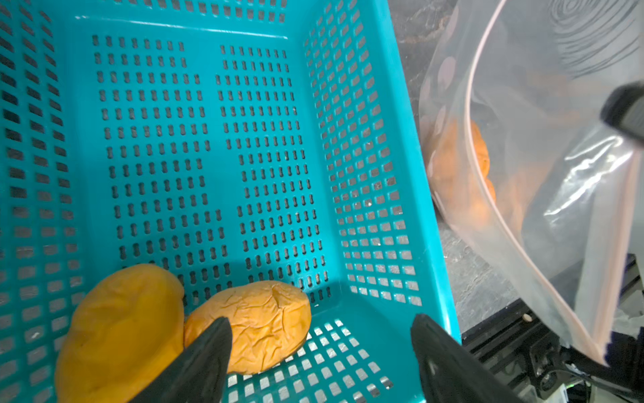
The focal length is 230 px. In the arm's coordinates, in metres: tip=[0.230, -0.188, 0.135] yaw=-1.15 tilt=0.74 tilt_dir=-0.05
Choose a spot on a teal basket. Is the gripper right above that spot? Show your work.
Teal basket: at (209, 141)
Going straight down, the gripper lands at: (278, 293)
Gap right in the picture ≈ -0.059 m
Gap up in the picture ≈ 0.122 m
Picture right, in the arm's axes = (cos(yaw), sin(yaw)) = (cos(-1.15), sin(-1.15)) = (0.408, -0.913)
Picture up, in the arm's axes = (-sin(yaw), cos(yaw)) = (0.913, 0.408)
Move = gap right × picture right + gap up × picture up = -0.059 × (0.408, -0.913) + 0.122 × (0.913, 0.408) = (0.087, 0.104) m
Goal = tip + move = (0.230, -0.188) + (0.087, 0.104) = (0.317, -0.084) m
Length of the move = √(0.087² + 0.104²) = 0.136 m
Lined up (within 0.02 m)? 0.136 ≥ 0.02, so no
